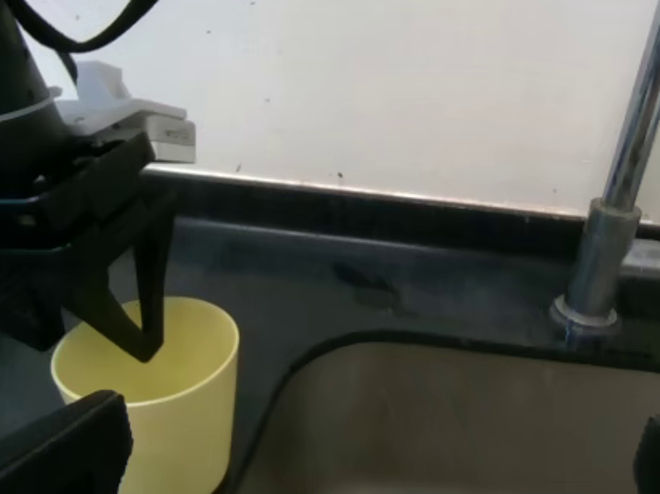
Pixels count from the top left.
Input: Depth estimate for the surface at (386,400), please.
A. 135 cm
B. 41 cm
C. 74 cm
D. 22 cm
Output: B.
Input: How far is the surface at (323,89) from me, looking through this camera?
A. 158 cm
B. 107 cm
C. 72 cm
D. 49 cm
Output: D.
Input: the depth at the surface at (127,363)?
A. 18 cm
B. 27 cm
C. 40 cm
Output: B.
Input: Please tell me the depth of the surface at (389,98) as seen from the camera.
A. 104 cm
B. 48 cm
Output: B.
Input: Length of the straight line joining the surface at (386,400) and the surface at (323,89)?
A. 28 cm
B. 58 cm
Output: A.
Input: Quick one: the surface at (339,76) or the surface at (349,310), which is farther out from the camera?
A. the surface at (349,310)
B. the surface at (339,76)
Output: B.
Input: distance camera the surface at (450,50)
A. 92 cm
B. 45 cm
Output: B.
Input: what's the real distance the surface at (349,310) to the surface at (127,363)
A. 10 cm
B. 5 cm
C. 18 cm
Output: C.
